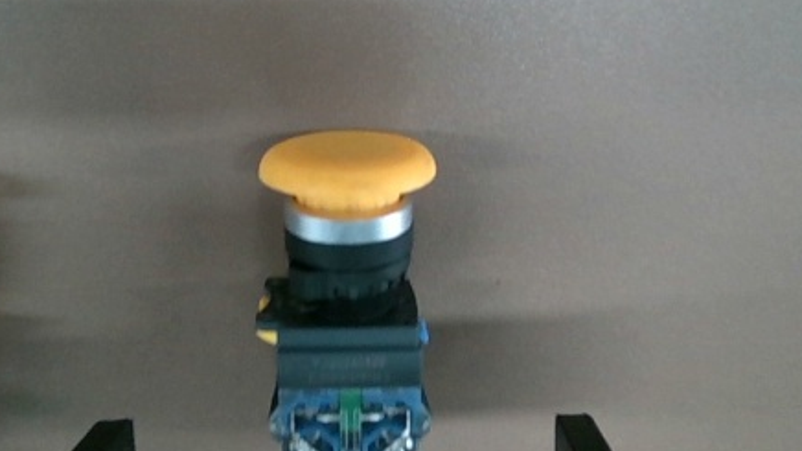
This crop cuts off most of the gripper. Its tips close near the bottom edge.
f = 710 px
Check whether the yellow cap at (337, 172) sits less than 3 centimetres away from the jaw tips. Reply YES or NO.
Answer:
NO
